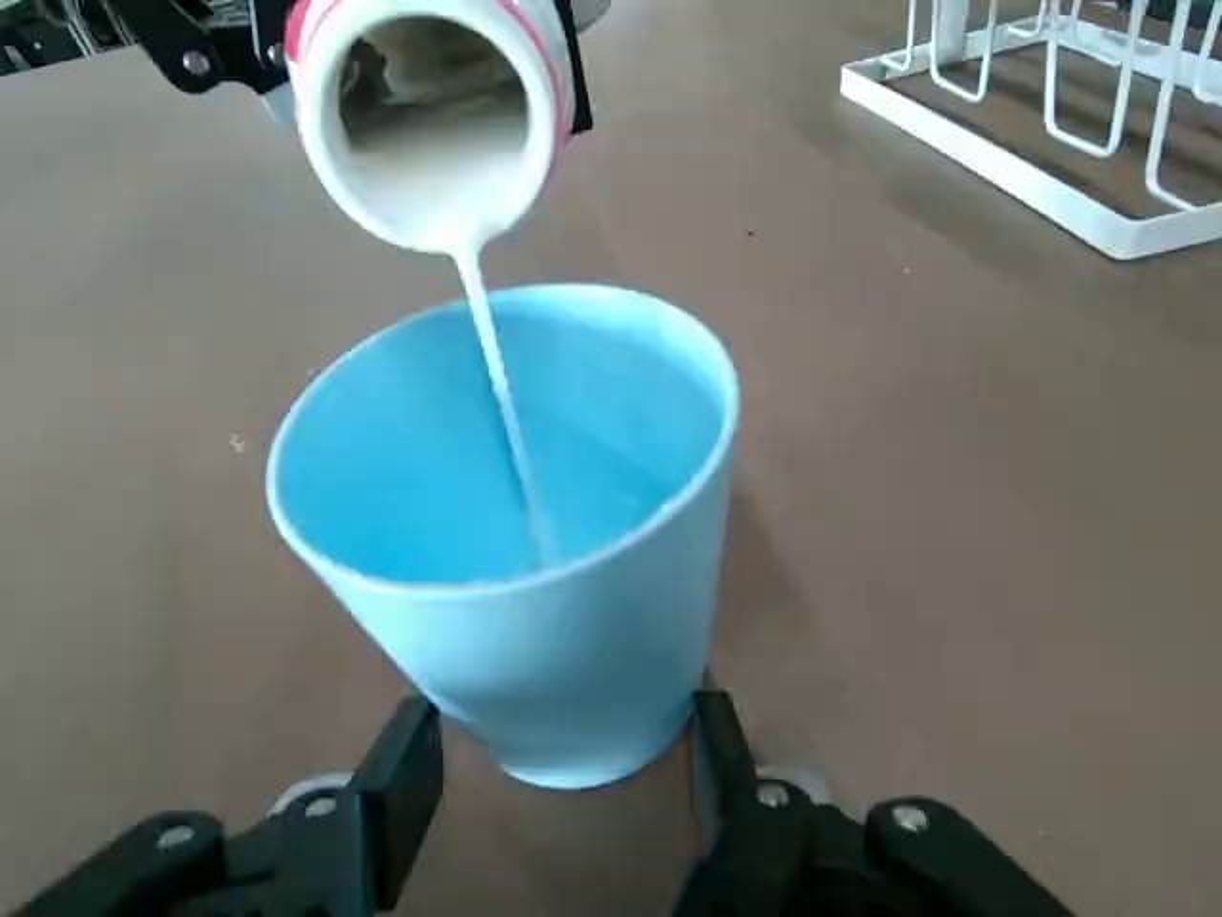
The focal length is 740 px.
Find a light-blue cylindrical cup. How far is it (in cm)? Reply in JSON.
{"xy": [566, 660], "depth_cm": 10.5}
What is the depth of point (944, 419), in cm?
21.9
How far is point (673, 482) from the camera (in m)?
0.142
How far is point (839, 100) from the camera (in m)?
0.415
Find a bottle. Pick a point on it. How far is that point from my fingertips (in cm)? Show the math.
Where the fingertips would meet: at (572, 721), depth ≈ 15.6 cm
Bottle: at (434, 104), depth ≈ 13.6 cm
Forward = object depth - fingertip depth = 13.6 - 15.6 = -2.0 cm
Right of the fingertips ≈ -2.5 cm
Down from the fingertips ≈ -12.1 cm
Distance = √(forward² + right² + down²) = √((-2.0)² + (-2.5)² + (-12.1)²) = 12.5 cm
